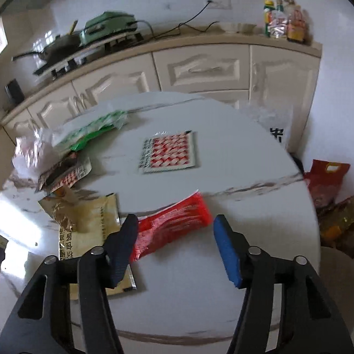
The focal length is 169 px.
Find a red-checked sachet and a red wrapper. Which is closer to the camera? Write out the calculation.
Red-checked sachet: at (168, 152), depth ≈ 21.5 cm
Red wrapper: at (173, 223), depth ≈ 13.4 cm
Depths: 13.4 < 21.5
Closer: red wrapper
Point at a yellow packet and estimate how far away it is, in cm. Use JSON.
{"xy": [86, 232], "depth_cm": 15.4}
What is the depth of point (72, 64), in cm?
71.5
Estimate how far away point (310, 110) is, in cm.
71.1
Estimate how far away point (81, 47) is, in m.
0.69
